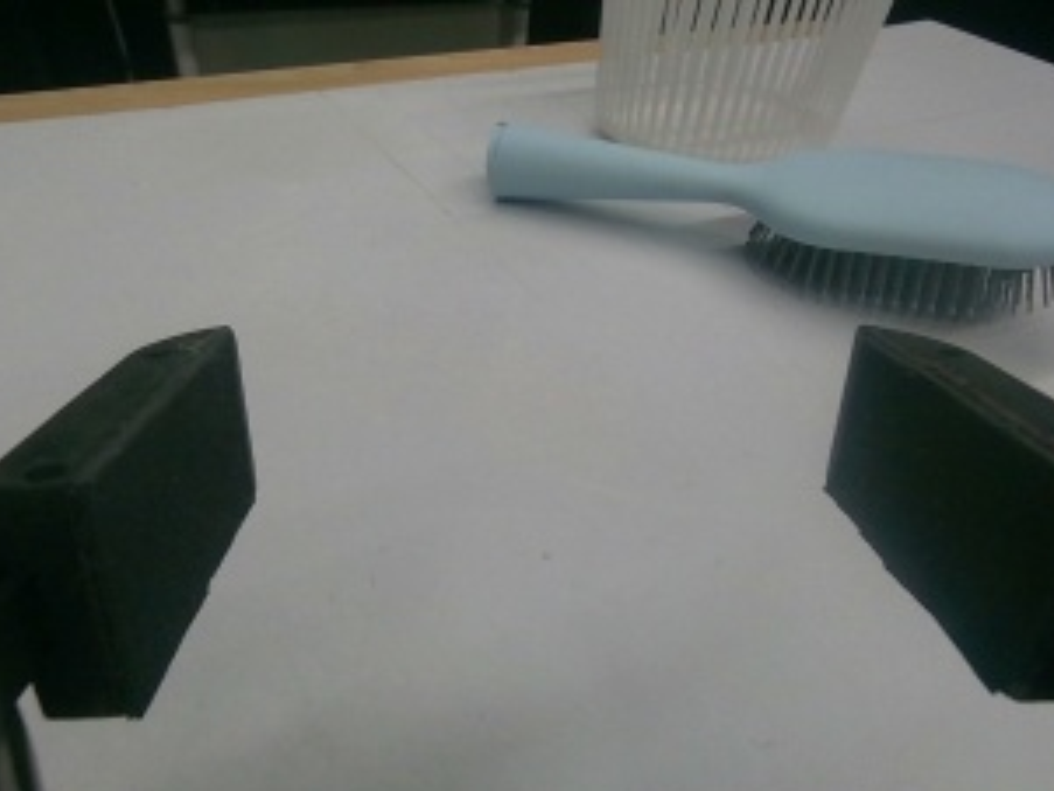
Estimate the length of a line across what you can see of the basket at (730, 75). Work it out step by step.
Real size ≈ 12.1 cm
Edges: (597, 80), (856, 80)
Apparent size = 856 − 597 = 259 px
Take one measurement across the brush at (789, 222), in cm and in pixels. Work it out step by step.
Real size ≈ 4.8 cm
Edges: (783, 279), (797, 154)
Apparent size = √((797 − 783)² + (279 − 154)²) = 126 px
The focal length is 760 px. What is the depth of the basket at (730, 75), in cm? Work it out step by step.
Distance = focal length × real size ÷ apparent size = 760 × 12.1 ÷ 259 = 35.5 cm
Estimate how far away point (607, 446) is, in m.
0.219
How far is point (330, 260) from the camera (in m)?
0.282
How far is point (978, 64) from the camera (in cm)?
56.5
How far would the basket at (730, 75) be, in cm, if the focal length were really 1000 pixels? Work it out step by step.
Distance = focal length × real size ÷ apparent size = 1000 × 12.1 ÷ 259 = 46.7 cm
